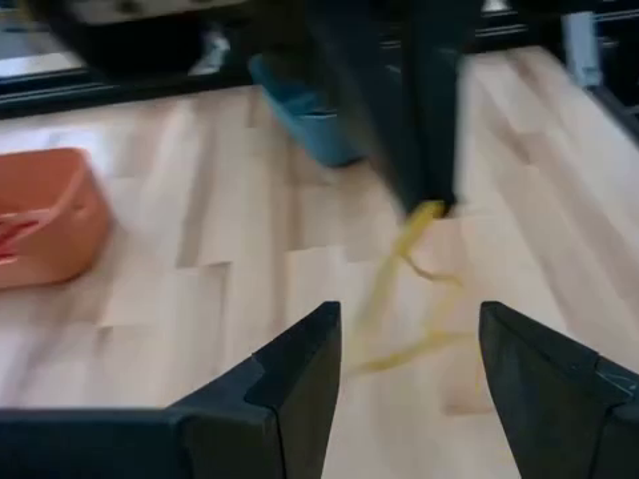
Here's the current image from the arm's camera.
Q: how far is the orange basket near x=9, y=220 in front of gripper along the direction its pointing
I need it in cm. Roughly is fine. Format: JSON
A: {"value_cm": 26}
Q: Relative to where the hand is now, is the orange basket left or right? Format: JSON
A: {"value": "left"}
